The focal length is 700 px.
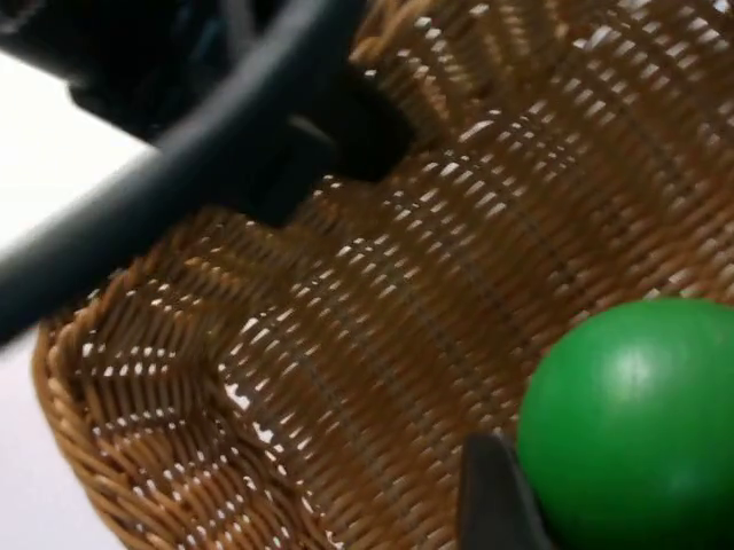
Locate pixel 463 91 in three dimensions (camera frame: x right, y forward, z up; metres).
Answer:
(0.031, 0.224, 0.065)

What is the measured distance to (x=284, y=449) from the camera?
259mm

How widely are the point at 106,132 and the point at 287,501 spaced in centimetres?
26.0

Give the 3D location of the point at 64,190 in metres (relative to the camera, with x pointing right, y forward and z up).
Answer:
(-0.172, 0.404, 0.060)

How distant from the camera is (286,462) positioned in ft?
0.84

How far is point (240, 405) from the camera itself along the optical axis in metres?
0.27

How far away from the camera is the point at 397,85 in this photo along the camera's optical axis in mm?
202

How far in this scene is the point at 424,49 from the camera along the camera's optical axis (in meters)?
0.20

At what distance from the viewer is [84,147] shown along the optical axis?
40.8 cm

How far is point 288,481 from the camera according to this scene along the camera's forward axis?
256mm

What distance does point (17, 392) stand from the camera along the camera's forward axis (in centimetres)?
37.8
